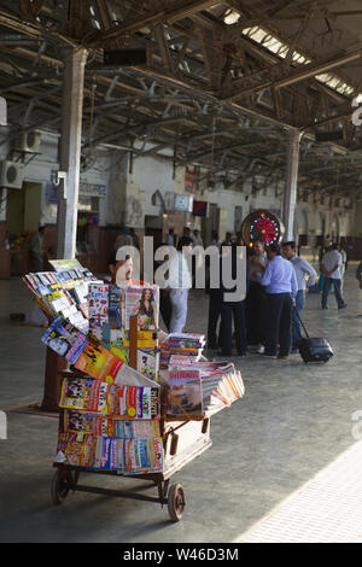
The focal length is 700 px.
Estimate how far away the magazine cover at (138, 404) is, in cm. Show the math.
Opposite edges: (117, 402), (159, 402)
Actual size ≈ 23.8 cm
Apparent size = 159 - 117 = 42 px
Depth = focal length · actual size / apparent size = 700 · 23.8 / 42 = 396.7 cm
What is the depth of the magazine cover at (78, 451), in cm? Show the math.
Opposite edges: (56, 449), (94, 449)
Actual size ≈ 22.7 cm
Apparent size = 94 - 56 = 38 px
Depth = focal length · actual size / apparent size = 700 · 22.7 / 38 = 418.2 cm
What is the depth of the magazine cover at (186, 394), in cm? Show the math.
Opposite edges: (184, 377), (184, 416)
Actual size ≈ 22.5 cm
Apparent size = 416 - 377 = 39 px
Depth = focal length · actual size / apparent size = 700 · 22.5 / 39 = 403.8 cm
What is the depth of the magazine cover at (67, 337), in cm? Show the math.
Opposite edges: (47, 328), (81, 352)
Actual size ≈ 25.3 cm
Apparent size = √((81 - 47)² + (352 - 328)²) = 42 px
Depth = focal length · actual size / apparent size = 700 · 25.3 / 42 = 421.7 cm
